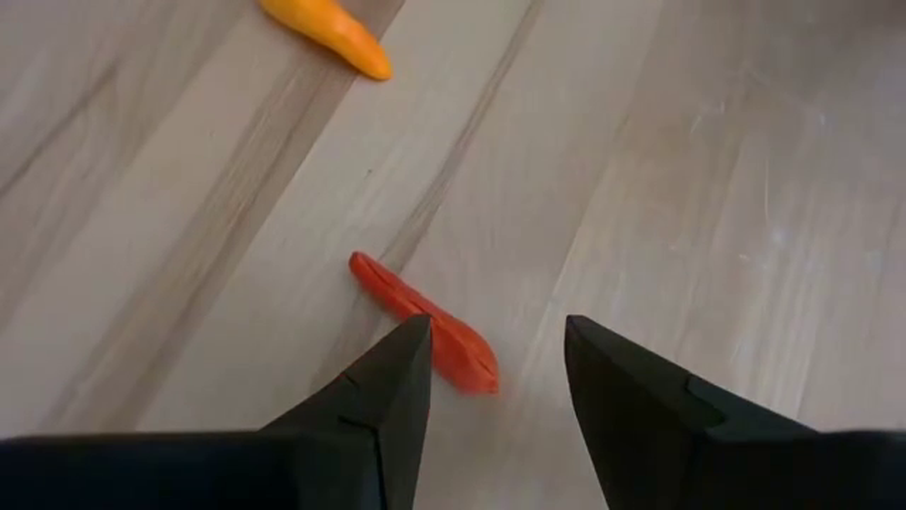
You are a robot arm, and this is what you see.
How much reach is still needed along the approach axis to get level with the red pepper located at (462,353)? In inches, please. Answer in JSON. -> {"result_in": 0.8}
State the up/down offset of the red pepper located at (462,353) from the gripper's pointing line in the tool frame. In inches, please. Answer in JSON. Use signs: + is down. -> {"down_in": 0.7}
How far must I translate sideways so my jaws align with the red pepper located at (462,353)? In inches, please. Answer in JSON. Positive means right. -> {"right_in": -0.3}
